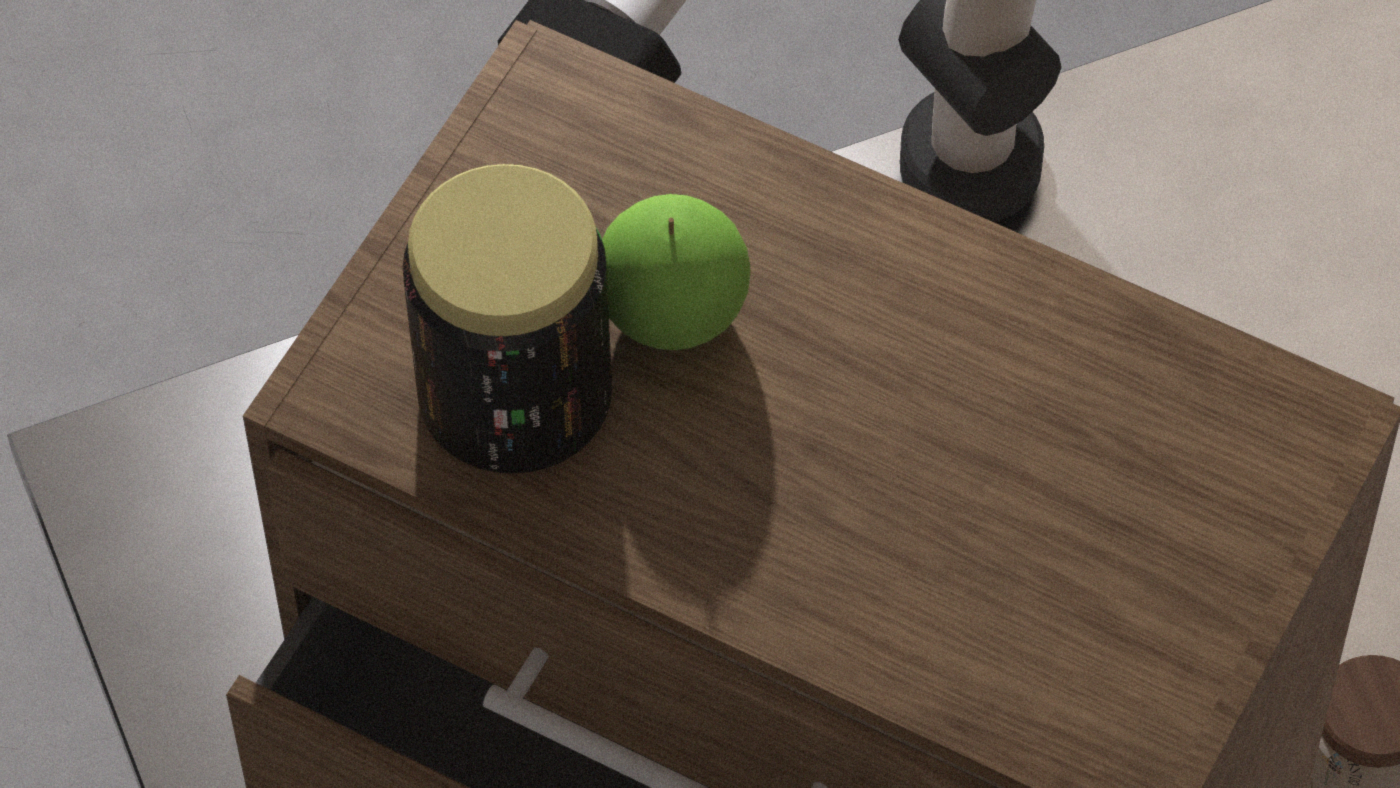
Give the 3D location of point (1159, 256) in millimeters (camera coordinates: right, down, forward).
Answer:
(292, -87, 2780)

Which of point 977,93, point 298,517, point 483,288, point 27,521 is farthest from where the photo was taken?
point 27,521

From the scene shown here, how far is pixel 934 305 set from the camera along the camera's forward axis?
2008mm

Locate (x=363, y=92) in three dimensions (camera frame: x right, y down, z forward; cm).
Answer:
(-29.6, -26.5, 385.2)

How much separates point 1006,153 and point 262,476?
867 millimetres

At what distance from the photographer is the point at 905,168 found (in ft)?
9.146

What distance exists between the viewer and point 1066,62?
12.675 ft

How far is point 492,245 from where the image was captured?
1873 millimetres

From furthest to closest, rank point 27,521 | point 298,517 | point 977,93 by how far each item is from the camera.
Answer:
1. point 27,521
2. point 977,93
3. point 298,517

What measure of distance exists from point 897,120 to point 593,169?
70.94 inches

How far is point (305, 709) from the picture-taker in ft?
6.751

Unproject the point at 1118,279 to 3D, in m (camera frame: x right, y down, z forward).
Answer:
(0.192, -0.053, 2.015)

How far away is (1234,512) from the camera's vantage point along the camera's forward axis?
195.0 centimetres

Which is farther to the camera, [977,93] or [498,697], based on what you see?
[977,93]

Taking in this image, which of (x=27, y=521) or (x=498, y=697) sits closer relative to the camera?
(x=498, y=697)

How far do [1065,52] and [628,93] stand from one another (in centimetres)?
183.9

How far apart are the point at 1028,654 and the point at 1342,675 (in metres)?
0.614

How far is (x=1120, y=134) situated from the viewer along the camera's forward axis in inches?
111.38

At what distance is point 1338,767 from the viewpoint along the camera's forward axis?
2.479 meters

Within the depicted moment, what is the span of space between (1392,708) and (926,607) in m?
0.626

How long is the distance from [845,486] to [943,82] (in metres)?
0.772

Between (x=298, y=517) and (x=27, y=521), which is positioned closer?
(x=298, y=517)

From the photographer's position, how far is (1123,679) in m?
1.907
